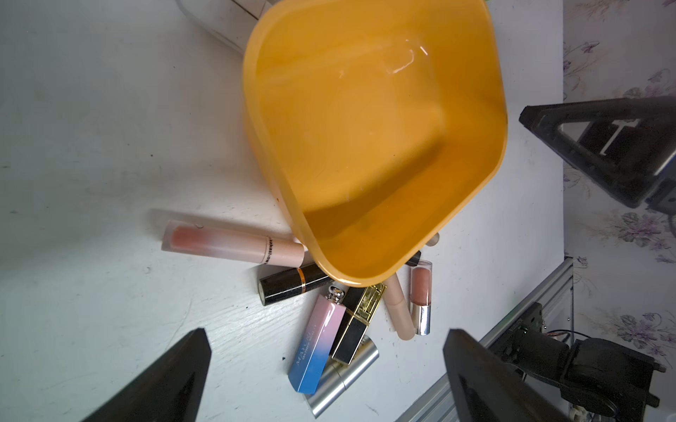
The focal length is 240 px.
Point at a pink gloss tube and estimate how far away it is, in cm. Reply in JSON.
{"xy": [193, 239], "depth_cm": 14.7}
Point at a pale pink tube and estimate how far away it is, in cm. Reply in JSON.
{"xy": [393, 296], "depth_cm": 24.0}
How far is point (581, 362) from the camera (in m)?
0.336
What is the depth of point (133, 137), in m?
0.140
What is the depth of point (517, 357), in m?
0.399
